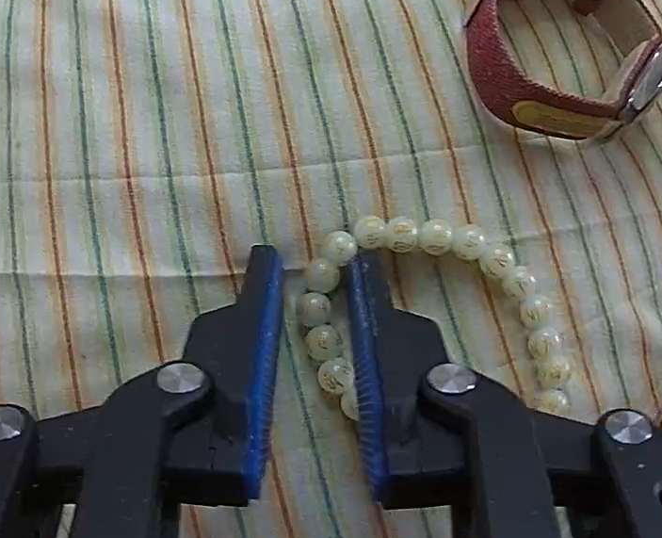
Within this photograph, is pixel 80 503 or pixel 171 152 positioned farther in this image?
pixel 171 152

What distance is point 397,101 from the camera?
0.134m

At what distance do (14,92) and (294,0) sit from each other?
0.243 ft

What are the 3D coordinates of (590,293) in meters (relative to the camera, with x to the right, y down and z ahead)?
(0.062, 0.009, 0.132)

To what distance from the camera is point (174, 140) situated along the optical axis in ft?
0.404

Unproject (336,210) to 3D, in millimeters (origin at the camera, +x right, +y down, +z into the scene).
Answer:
(1, -13, 126)

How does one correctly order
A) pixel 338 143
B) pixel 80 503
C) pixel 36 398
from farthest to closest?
1. pixel 338 143
2. pixel 36 398
3. pixel 80 503

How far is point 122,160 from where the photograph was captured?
12.0 cm

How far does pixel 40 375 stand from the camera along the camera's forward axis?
0.109 metres

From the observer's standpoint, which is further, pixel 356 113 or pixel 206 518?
pixel 356 113

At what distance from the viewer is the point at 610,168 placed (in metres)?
0.140

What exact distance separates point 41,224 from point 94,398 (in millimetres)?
39

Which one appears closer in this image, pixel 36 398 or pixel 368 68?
pixel 36 398

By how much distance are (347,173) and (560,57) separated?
0.072 meters

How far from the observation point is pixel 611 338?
0.130m

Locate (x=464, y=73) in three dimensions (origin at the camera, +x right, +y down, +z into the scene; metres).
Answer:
(0.034, -0.048, 0.138)

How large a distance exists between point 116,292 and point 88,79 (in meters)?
0.051

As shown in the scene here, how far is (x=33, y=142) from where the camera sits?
11.7 centimetres

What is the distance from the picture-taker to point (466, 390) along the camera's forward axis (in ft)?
0.274

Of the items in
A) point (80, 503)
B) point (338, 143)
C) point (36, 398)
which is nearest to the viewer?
point (80, 503)

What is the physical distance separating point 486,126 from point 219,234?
0.226ft

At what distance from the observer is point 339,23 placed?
13.5 cm

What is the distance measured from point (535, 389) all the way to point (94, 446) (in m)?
0.094
